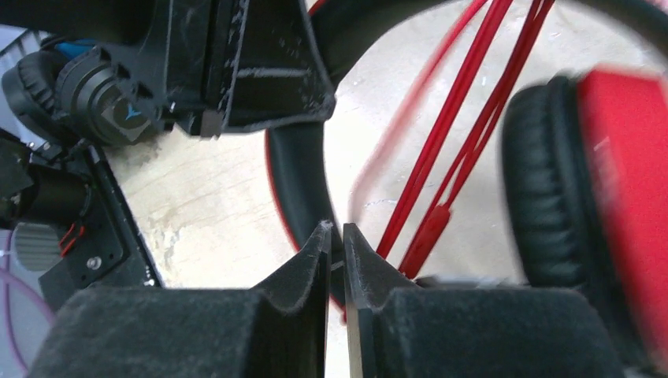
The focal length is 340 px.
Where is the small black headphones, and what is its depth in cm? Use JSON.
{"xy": [65, 101], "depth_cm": 31.4}
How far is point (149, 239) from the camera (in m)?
0.374
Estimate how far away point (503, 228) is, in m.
0.288
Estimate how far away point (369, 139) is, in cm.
33.3
